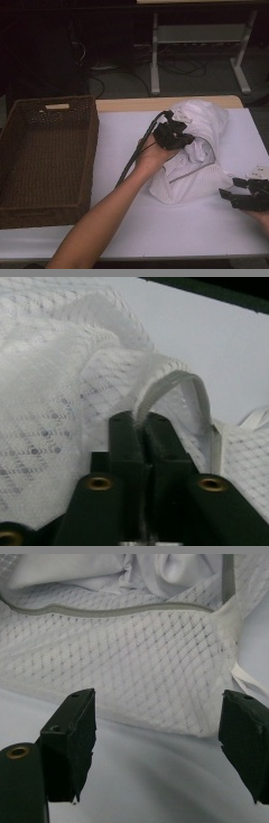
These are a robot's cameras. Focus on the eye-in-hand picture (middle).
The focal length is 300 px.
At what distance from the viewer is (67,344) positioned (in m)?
0.212

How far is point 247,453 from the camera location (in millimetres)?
218

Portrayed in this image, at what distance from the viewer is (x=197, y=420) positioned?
0.210 metres

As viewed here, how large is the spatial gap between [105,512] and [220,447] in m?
0.168

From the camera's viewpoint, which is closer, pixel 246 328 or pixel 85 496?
pixel 85 496

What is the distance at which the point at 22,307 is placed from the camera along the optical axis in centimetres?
20.7

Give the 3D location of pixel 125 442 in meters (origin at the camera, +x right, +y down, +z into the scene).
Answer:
(-0.003, 0.010, 0.091)

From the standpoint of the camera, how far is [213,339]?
30.0 centimetres

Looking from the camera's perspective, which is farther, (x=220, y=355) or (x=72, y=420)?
(x=220, y=355)

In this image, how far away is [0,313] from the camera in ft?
0.663

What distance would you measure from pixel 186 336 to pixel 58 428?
168 millimetres

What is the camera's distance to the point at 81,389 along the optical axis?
7.94 inches

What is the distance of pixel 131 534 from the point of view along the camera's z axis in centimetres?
8.0

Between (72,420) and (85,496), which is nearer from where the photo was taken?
(85,496)

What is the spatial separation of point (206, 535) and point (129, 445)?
0.035 metres

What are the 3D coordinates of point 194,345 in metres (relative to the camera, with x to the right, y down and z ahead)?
(0.057, -0.063, 0.293)

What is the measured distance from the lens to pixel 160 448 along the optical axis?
0.087 m

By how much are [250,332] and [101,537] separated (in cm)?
30.0

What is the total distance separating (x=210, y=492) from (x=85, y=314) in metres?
0.189

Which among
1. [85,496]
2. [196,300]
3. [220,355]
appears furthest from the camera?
[196,300]

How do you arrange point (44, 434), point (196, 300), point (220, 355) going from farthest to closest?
point (196, 300) > point (220, 355) > point (44, 434)

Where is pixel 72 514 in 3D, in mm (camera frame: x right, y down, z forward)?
(-13, 22, 62)
